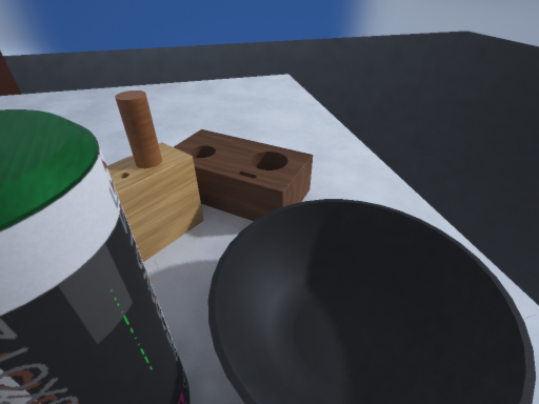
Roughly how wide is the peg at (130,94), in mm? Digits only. 17
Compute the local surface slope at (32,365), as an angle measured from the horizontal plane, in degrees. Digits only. 90
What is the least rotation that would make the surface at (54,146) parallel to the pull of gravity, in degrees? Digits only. 89
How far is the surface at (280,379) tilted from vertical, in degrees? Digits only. 49
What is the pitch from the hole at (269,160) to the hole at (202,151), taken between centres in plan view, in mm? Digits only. 59
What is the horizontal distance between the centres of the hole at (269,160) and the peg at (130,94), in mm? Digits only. 89
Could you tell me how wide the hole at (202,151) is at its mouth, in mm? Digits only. 22
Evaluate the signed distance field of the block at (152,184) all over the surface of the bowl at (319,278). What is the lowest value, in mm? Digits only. 66
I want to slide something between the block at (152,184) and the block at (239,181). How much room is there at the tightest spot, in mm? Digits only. 10
